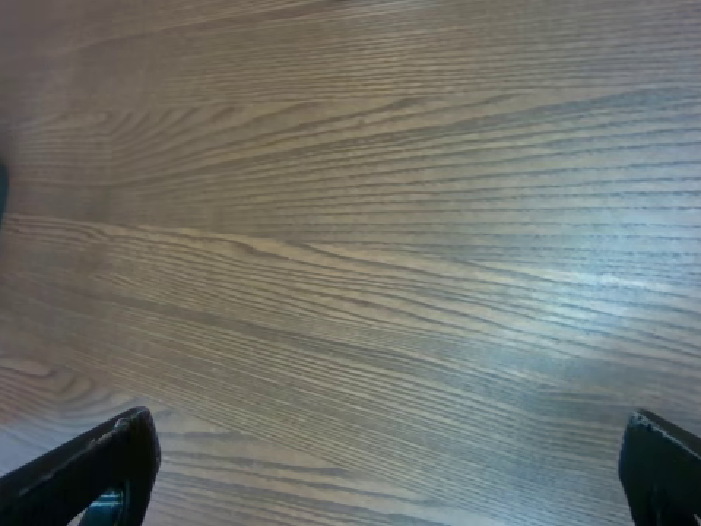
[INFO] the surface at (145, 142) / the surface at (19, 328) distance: 11 inches.
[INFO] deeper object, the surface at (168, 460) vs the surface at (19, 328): The surface at (19, 328).
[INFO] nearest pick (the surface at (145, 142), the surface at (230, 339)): The surface at (230, 339).
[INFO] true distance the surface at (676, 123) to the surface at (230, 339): 14 inches.
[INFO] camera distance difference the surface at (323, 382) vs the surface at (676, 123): 4 inches.
